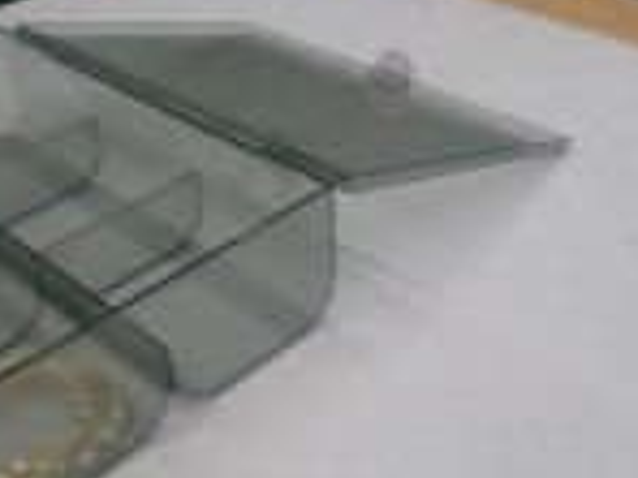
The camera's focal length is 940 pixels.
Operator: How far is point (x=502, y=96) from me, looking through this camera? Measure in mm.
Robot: Around 402 millimetres.
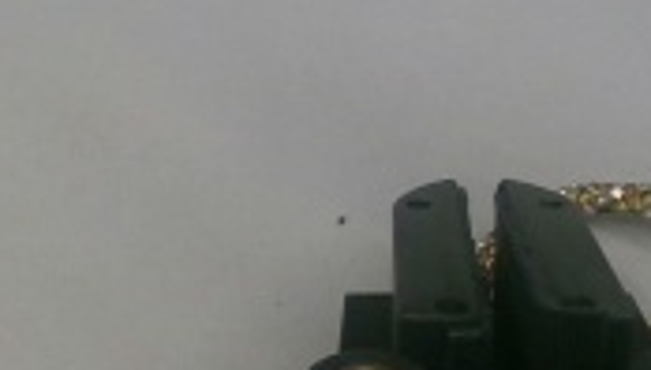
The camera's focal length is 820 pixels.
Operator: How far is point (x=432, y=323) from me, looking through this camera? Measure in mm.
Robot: Around 70 millimetres.
